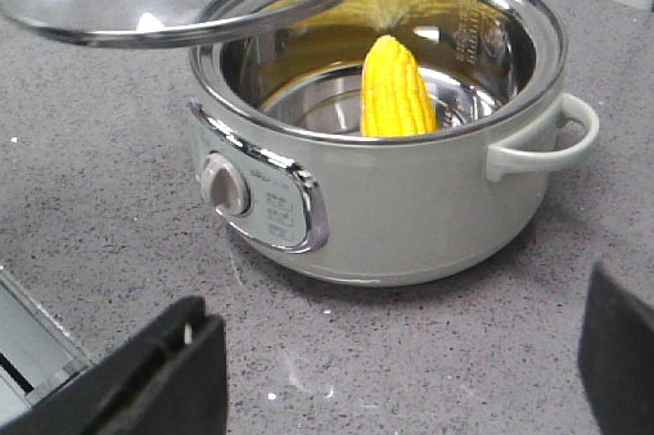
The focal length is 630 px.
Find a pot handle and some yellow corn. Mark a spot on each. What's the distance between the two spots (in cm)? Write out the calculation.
Pot handle: pixel (506, 159), depth ~ 33.7 cm
Yellow corn: pixel (397, 108), depth ~ 41.2 cm
Gap in the image plane ~ 6.6 cm
Depth gap = 41.2 - 33.7 = 7.5 cm
Straight-line distance = sqrt(gap in the image plane**2 + depth gap**2) = sqrt(6.6**2 + 7.5**2) = 10.0 cm
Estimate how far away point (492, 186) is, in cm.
35.9
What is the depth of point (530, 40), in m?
0.413
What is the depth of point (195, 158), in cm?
40.1
